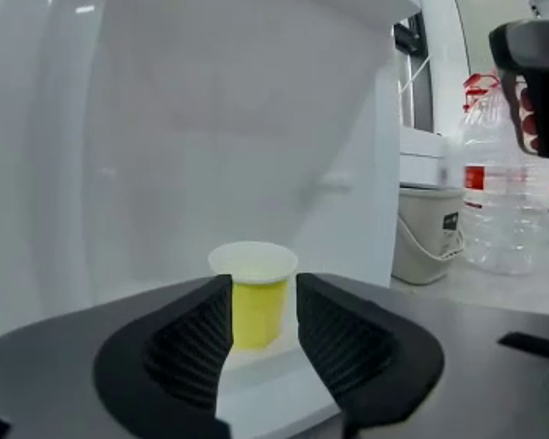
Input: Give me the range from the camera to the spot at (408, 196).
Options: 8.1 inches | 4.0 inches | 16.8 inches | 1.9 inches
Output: 16.8 inches
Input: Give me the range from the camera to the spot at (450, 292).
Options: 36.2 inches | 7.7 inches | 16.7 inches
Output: 16.7 inches
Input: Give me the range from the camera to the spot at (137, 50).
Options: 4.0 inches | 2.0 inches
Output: 4.0 inches
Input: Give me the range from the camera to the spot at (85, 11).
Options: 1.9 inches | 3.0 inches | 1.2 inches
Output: 3.0 inches
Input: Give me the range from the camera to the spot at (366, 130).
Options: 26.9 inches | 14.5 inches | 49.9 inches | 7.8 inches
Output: 7.8 inches
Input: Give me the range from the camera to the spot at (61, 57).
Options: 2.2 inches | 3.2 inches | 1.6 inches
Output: 3.2 inches
